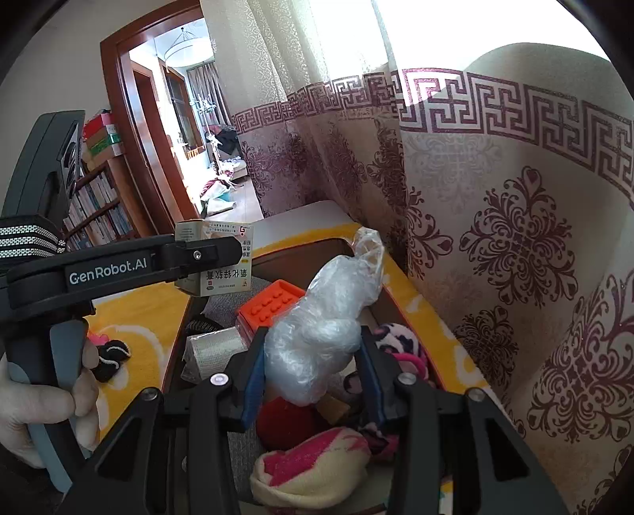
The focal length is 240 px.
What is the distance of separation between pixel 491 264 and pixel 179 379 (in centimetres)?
30.4

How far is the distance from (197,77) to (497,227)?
532.8cm

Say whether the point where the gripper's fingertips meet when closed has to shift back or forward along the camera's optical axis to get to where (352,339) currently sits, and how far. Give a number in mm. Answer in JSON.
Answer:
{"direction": "back", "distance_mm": 30}

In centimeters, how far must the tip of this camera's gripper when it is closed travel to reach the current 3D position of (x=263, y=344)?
3.5

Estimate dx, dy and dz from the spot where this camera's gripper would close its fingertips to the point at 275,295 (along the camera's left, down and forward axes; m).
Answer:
(0.033, -0.015, 0.081)

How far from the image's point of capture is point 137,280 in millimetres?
76

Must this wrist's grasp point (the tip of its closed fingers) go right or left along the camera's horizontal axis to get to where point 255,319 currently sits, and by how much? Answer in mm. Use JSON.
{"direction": "left", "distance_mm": 48}

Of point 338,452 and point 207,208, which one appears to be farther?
point 207,208

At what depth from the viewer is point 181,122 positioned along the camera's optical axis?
9.505 feet

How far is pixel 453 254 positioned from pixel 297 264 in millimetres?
165

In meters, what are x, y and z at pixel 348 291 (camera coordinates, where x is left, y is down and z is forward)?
(-0.017, 0.010, 0.109)

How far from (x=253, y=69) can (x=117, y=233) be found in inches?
59.57

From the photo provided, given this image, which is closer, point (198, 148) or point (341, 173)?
point (341, 173)

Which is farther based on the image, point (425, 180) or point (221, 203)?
point (221, 203)

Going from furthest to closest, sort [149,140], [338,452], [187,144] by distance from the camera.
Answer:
1. [187,144]
2. [149,140]
3. [338,452]

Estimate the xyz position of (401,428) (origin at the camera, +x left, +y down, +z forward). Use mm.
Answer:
(-28, 50, 61)

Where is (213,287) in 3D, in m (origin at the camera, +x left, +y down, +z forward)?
(0.064, 0.011, 0.150)

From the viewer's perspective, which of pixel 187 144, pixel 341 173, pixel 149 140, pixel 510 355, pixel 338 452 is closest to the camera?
pixel 338 452

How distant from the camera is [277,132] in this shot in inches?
17.71

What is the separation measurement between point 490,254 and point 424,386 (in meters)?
0.19

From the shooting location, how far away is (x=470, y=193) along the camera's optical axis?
15.8cm

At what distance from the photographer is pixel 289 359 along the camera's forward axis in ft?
0.32

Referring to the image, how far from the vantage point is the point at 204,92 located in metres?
3.31

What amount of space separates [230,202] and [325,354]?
3243 millimetres

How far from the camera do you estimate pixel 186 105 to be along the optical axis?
10.229ft

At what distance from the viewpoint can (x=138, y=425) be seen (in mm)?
50

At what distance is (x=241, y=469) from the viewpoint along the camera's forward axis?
10.0cm
